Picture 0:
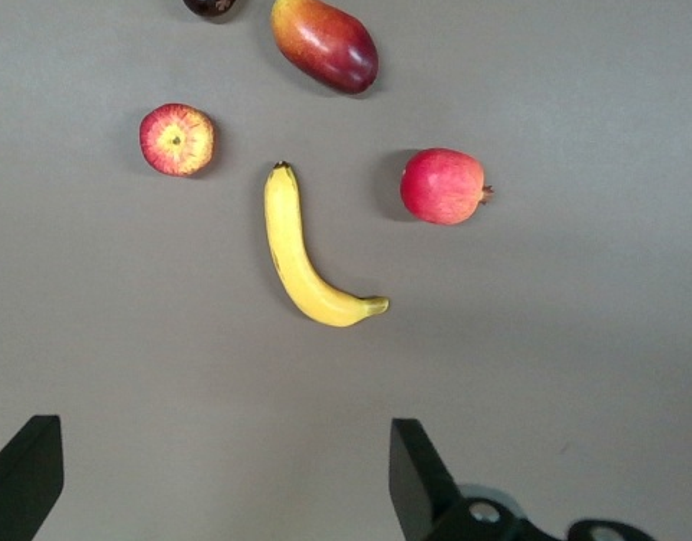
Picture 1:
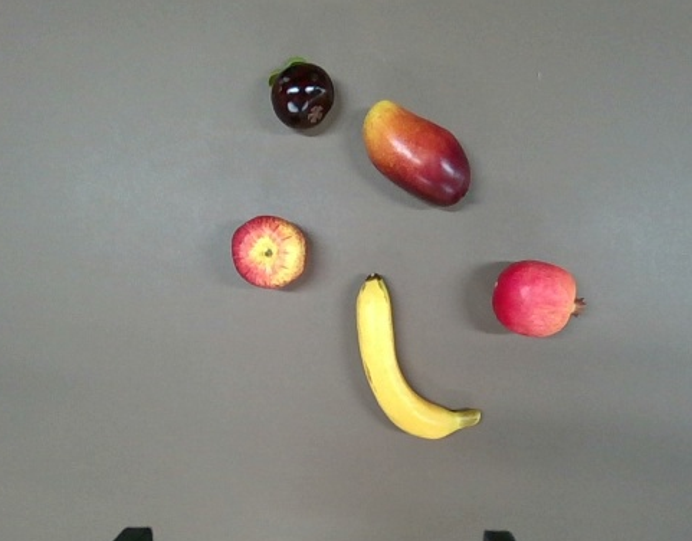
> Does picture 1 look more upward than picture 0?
yes
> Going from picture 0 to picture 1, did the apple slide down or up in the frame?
down
